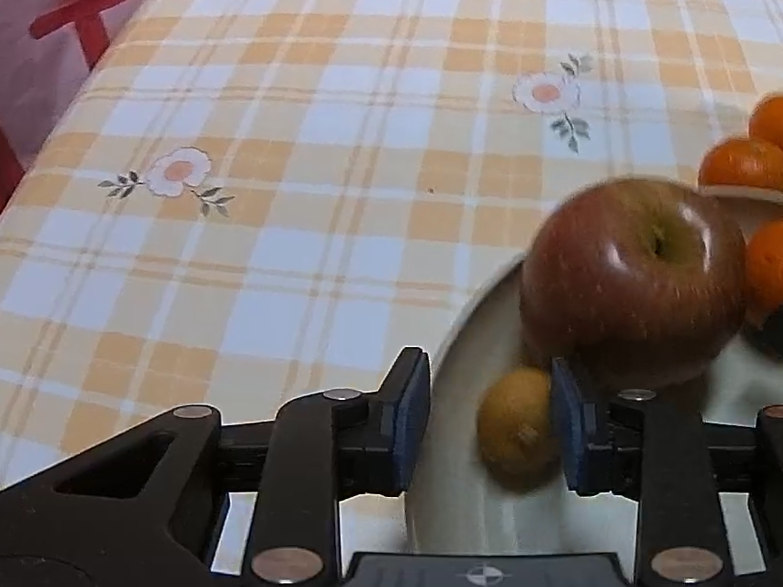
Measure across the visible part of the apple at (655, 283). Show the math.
Actual size ≈ 6.0 cm
Edge pixels: (520, 283), (743, 283)
Apparent size = 743 - 520 = 223 px
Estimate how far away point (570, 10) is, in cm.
36.0
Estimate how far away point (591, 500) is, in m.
0.18
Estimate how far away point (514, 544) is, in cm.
16.5
